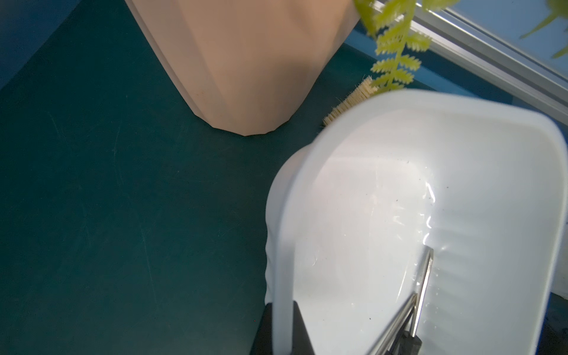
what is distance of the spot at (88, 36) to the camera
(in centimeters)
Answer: 21.7 centimeters
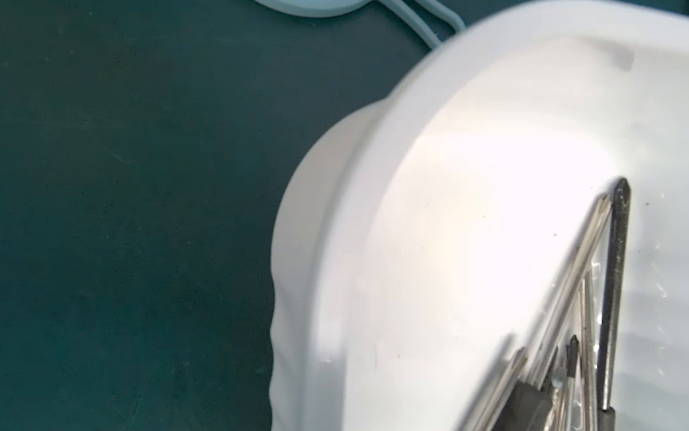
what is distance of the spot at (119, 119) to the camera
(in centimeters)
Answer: 18.2 centimeters
